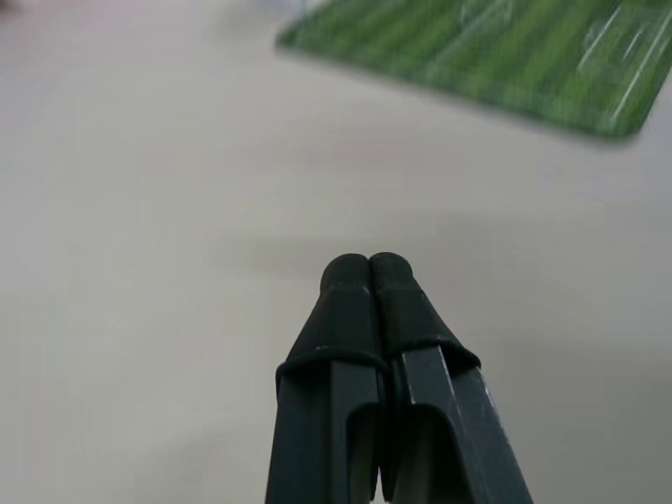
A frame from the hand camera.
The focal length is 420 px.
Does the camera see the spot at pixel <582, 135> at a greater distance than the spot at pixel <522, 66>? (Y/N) N
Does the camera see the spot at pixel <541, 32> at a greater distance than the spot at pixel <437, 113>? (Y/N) Y
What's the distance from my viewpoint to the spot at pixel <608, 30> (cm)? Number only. 26
